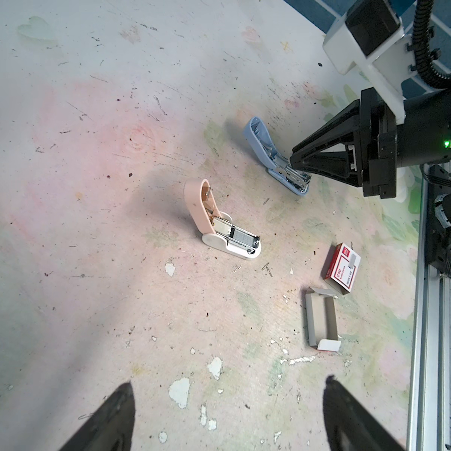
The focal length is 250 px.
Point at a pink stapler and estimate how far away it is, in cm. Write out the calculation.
Pixel: (223, 235)
Edge pixels: (184, 188), (249, 259)
Size in pixels = sqrt((249 - 184)^2 + (259 - 188)^2) = 96 px
Real size ≈ 9.7 cm
Depth = focal length * real size / size in pixels = 250 * 9.7 / 96 = 25.3 cm
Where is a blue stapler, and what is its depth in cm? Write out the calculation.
Pixel: (291, 177)
Edge pixels: (246, 125), (306, 193)
Size in pixels = sqrt((306 - 246)^2 + (193 - 125)^2) = 91 px
Real size ≈ 11.0 cm
Depth = focal length * real size / size in pixels = 250 * 11.0 / 91 = 30.2 cm
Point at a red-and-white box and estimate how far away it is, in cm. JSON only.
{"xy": [346, 259], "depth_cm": 30.7}
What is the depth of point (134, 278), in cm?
22.9
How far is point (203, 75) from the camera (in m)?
0.341
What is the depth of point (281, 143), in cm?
35.0
